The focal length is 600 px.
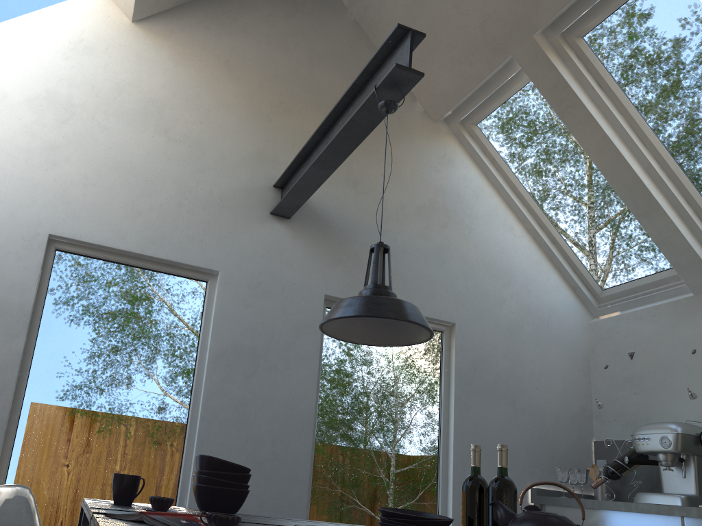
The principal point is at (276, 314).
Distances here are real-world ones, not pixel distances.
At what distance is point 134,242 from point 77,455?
123 centimetres

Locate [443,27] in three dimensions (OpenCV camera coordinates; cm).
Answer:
(112, -189, 395)

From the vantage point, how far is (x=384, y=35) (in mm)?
4340

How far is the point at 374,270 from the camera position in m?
2.29

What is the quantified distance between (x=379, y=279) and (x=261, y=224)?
1.61m

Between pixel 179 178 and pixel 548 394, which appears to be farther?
pixel 548 394

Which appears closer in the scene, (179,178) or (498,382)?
(179,178)

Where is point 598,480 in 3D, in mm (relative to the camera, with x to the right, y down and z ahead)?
(1966, 1022, 3682)

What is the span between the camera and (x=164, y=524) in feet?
4.86

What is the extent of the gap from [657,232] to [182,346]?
2999mm

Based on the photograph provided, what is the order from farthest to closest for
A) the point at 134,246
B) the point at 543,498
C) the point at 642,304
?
the point at 642,304 > the point at 543,498 > the point at 134,246

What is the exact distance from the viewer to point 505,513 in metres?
1.72

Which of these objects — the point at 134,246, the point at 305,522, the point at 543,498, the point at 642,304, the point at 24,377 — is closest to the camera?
the point at 305,522

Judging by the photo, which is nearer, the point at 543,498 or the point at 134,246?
the point at 134,246

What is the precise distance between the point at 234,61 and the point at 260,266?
4.69 feet

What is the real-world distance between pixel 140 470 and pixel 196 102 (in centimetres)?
229

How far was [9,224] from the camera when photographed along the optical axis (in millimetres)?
3275

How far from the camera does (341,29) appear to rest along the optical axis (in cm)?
437

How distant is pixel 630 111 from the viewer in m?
3.54

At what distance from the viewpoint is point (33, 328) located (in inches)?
128

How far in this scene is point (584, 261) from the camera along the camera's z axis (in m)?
4.43

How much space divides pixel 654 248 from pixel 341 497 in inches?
104

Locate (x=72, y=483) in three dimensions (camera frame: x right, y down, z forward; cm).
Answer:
(-109, 90, 317)
